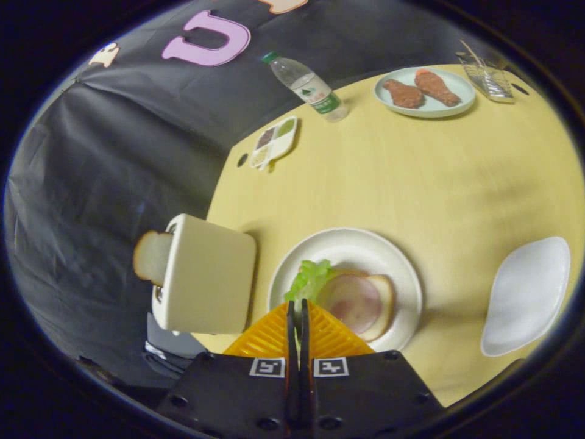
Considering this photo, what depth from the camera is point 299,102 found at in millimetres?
621

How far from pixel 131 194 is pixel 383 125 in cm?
88.9

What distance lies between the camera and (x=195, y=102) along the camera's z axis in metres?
0.59

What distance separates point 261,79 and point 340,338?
30.30 inches

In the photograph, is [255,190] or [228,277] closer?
[228,277]

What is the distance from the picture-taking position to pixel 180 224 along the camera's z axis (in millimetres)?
276

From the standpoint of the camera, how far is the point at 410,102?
0.799ft

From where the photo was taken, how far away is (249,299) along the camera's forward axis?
0.34 m

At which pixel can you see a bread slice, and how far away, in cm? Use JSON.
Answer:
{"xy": [152, 257], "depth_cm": 26.2}

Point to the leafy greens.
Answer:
[309,279]

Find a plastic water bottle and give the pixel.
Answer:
(309, 88)

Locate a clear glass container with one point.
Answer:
[489, 76]

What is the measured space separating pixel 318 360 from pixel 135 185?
0.90m

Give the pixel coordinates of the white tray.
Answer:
[528, 292]

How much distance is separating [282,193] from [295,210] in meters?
0.07

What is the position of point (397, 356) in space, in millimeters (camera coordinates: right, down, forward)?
(44, 66, 56)

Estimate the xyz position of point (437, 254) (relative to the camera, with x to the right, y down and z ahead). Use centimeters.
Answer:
(15.7, 4.2, 17.2)

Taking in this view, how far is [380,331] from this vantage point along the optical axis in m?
0.17

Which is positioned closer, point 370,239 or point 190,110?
point 370,239

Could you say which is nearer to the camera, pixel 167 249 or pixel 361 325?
pixel 361 325

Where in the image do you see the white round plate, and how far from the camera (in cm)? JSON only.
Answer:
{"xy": [348, 239], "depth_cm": 23.9}

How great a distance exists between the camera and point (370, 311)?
0.18 metres

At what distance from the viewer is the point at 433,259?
0.569ft
